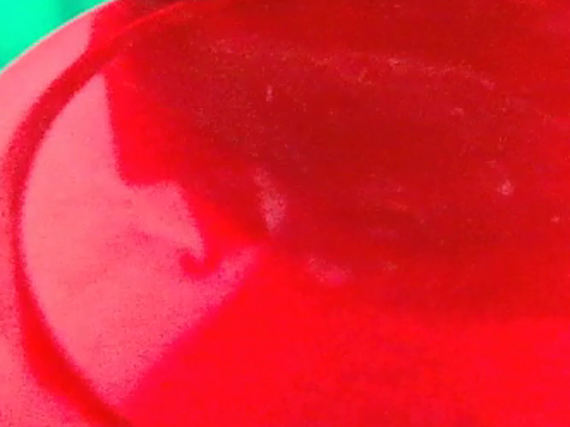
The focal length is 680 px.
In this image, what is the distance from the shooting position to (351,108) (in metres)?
0.05

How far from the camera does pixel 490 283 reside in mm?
42

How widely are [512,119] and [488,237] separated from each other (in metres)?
0.01

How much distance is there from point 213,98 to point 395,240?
0.67 inches

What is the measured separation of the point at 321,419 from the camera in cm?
3.6

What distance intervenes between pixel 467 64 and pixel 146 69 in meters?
0.02

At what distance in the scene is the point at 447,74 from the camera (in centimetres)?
5.1

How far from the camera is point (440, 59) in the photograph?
2.01 inches

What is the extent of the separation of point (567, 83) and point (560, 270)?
0.02m

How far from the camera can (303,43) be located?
5.1cm

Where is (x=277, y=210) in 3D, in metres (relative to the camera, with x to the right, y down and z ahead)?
(0.000, 0.000, 0.046)

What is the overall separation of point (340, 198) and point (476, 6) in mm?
20

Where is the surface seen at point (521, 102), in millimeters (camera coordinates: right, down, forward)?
(18, -8, 50)

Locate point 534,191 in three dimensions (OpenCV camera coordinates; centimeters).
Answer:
(1.8, -0.2, 4.6)

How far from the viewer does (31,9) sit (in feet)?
0.69

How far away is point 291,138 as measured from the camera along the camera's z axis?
0.05 m

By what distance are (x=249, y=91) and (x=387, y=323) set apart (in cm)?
2.0

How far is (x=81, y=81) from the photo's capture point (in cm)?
4.9
